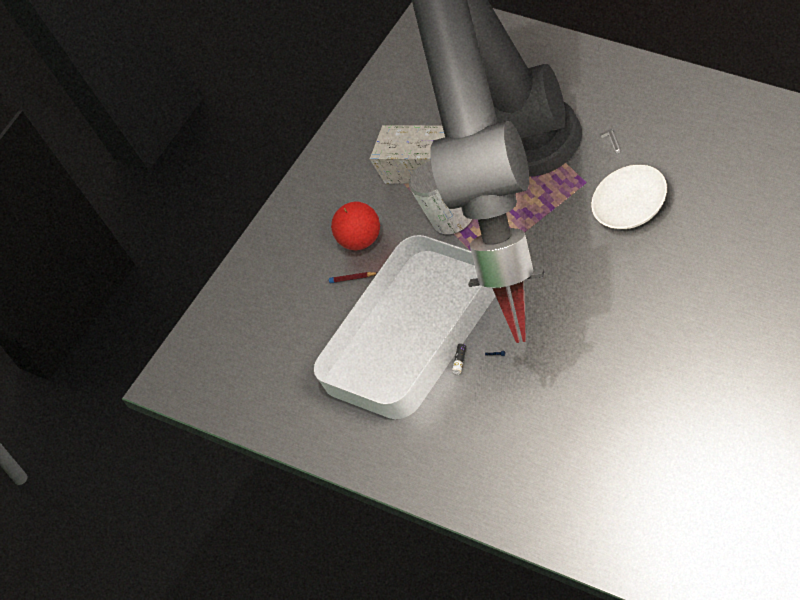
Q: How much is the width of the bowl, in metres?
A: 0.12m
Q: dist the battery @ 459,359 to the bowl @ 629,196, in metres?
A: 0.38m
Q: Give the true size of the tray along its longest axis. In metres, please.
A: 0.32m
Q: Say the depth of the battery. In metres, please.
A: 5.34m
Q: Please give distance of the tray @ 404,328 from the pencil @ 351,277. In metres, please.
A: 0.16m
